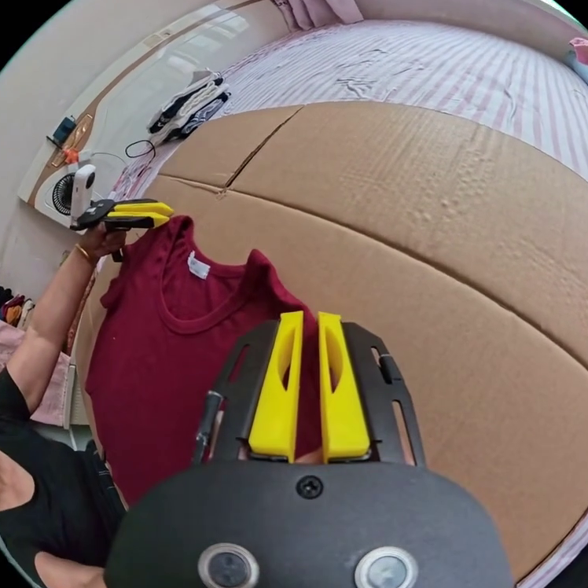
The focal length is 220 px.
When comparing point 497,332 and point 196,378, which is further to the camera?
point 196,378

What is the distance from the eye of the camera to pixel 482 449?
0.127m

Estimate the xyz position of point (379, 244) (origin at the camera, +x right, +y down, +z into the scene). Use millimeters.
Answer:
(101, -61, 249)

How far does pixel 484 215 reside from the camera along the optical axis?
0.647 ft

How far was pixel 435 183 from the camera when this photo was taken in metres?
0.238

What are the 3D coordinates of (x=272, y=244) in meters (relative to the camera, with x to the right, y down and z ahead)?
(-0.032, -0.074, 0.324)

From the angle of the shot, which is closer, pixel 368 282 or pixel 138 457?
pixel 368 282

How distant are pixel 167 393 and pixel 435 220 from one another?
473mm

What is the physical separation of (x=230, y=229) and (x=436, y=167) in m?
0.343

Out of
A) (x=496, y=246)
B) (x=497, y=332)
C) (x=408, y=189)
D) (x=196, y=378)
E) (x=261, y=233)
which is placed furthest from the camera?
(x=261, y=233)

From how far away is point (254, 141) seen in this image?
1.548 ft

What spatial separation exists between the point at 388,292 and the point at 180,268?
1.230 feet

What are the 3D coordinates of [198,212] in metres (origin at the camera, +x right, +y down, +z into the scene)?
(-0.215, -0.185, 0.460)

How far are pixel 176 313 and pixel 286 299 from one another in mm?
233

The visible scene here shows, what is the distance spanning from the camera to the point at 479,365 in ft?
0.521

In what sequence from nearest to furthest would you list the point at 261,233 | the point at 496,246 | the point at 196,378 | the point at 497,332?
1. the point at 497,332
2. the point at 496,246
3. the point at 196,378
4. the point at 261,233

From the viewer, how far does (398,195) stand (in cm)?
25.8

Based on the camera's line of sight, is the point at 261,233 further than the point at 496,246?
Yes

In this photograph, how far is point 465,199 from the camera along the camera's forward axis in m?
0.214

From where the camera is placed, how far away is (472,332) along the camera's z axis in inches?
6.76

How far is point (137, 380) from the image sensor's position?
0.372 meters

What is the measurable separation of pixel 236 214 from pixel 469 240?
1.207 feet

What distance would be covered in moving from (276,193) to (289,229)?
92 millimetres
